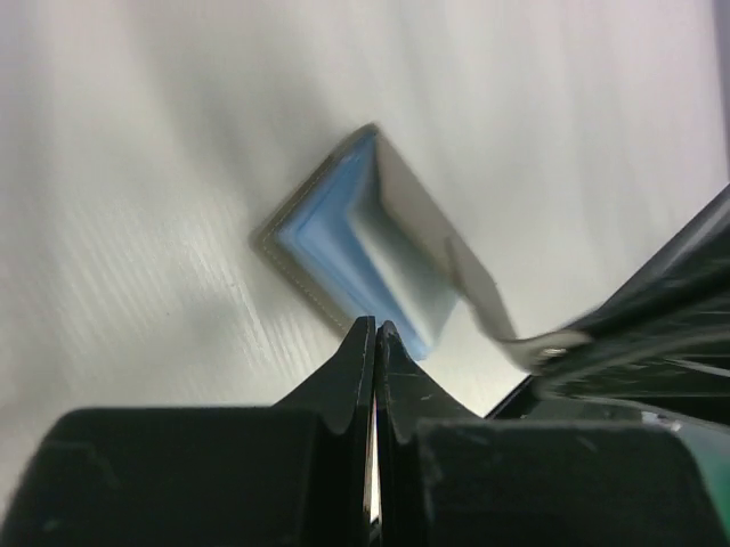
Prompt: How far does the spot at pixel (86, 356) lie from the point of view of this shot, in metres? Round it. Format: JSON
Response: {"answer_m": 0.15}

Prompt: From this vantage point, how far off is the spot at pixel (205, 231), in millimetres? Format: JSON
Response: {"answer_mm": 169}

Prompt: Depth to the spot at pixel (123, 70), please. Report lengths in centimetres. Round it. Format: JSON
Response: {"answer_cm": 15}

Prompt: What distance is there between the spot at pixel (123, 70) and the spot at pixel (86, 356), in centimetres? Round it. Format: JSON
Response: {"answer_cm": 10}

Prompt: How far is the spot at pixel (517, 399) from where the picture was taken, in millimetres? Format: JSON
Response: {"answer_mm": 293}

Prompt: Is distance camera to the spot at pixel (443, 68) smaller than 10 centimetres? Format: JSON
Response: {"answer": false}

